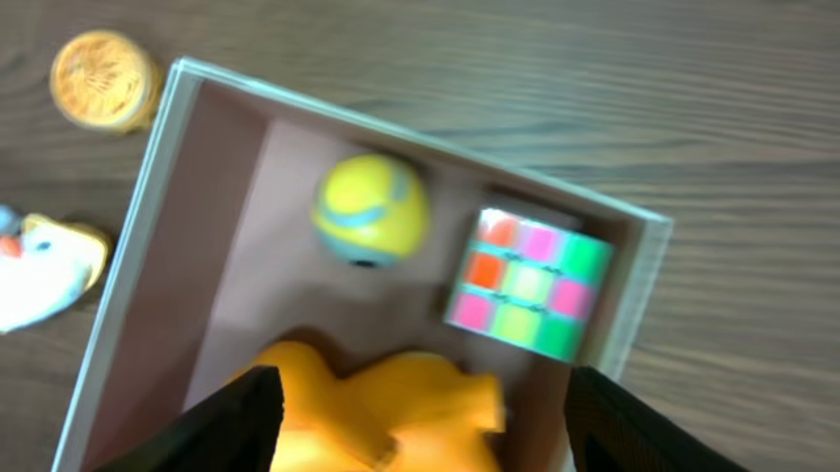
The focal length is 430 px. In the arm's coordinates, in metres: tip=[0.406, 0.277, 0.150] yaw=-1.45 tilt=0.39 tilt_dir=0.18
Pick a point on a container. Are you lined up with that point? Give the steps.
Container: at (229, 282)
Going straight down, the gripper lands at: (423, 284)
Offset right in the picture: about -0.118 m
Offset up in the picture: about -0.001 m
Picture right, in the arm's axes = (cos(yaw), sin(yaw)) = (cos(-1.45), sin(-1.45)) = (0.121, -0.993)
Picture up, in the arm's axes = (-sin(yaw), cos(yaw)) = (0.993, 0.121)
Move = offset right * picture right + offset up * picture up = -0.118 * (0.121, -0.993) + (-0.001) * (0.993, 0.121) = (-0.015, 0.117) m
Goal = tip + move = (0.406, 0.277) + (-0.015, 0.117) = (0.391, 0.394) m
Length of the move = sqrt((-0.015)^2 + 0.117^2) = 0.118 m
Lined up (within 0.02 m)? 0.118 >= 0.02, so no
